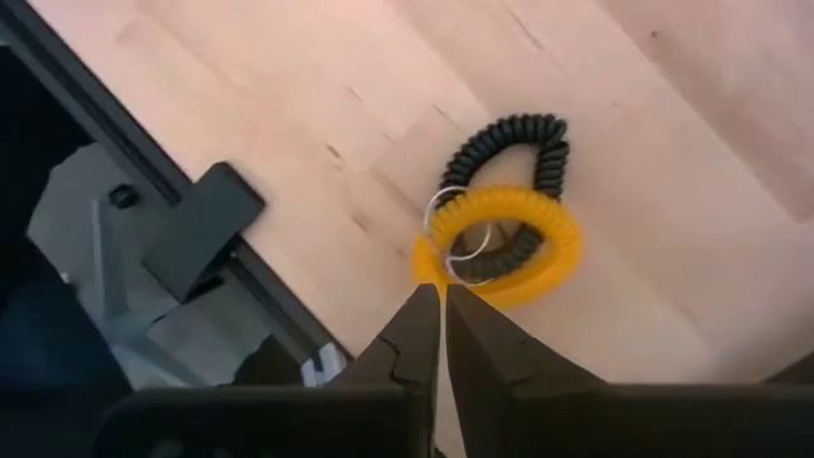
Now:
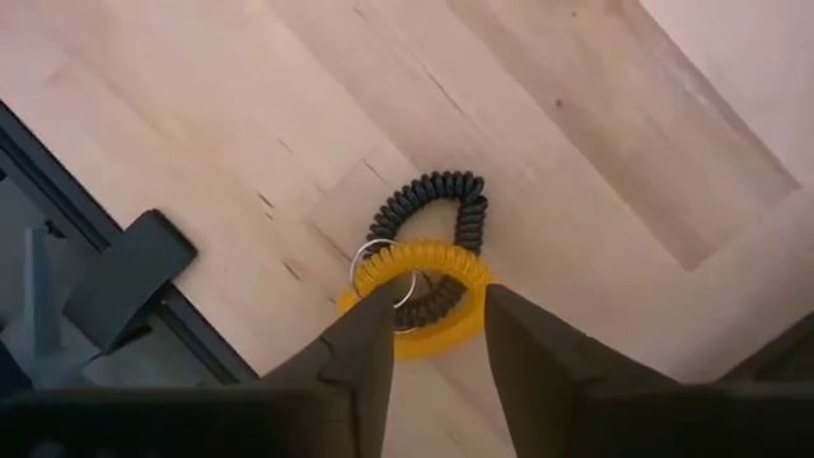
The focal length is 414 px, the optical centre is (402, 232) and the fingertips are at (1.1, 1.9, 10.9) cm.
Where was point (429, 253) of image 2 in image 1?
[505, 202]
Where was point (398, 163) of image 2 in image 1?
[471, 106]
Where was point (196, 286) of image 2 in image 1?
[264, 239]
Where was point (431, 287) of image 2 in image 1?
[506, 238]
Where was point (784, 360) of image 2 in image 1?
out of view
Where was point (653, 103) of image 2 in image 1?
[770, 31]
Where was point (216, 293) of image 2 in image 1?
[284, 245]
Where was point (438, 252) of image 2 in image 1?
[515, 201]
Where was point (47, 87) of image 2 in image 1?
[119, 45]
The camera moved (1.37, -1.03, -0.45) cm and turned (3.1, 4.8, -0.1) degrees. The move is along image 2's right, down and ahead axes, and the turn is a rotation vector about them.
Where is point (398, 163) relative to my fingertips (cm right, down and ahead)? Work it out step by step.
In image 1: (471, 106)
Lens distortion: small
Without the rotation = (471, 106) rotated by (-3.1, -4.8, 0.1) degrees = (435, 131)
Disparity in x = 435 - 398 = 37 px
Pixels from centre = 435 - 402 = 33 px
Depth = (focal length × move right - pixels from centre × move ahead) / disparity = (414 × 1.37 - 33 × (-0.45)) / 37 = (567.18 - (-14.85)) / 37 = 582.03 / 37 = 15.7 cm
Right of the camera = (x - centre x) × depth / focal length = (398 - 402) × 15.7 / 414 = -0.2 cm
Down from the camera = (y - centre y) × depth / focal length = (163 - 232) × 15.7 / 414 = -2.6 cm
From the fingertips = (right, down, depth) - fingertips = (-0.2, -2.6, 15.7) - (1.1, 1.9, 10.9) = (-1.3, -4.5, 4.8) cm
Between the fingers? no
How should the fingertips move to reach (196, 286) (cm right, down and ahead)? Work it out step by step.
In image 1: (264, 239)
Lens distortion: small
Without the rotation = (264, 239) rotated by (-3.1, -4.8, 0.1) degrees = (224, 262)
Disparity in x = 224 - 196 = 28 px
Pixels from centre = 224 - 402 = -178 px
Depth = (focal length × move right - pixels from centre × move ahead) / disparity = (414 × 1.37 - (-178) × (-0.45)) / 28 = (567.18 - 80.1) / 28 = 487.08 / 28 = 17.4 cm
Right of the camera = (x - centre x) × depth / focal length = (196 - 402) × 17.4 / 414 = -8.7 cm
Down from the camera = (y - centre y) × depth / focal length = (286 - 232) × 17.4 / 414 = 2.3 cm
From the fingertips = (right, down, depth) - fingertips = (-8.7, 2.3, 17.4) - (1.1, 1.9, 10.9) = (-9.8, 0.4, 6.5) cm
Between the fingers? no
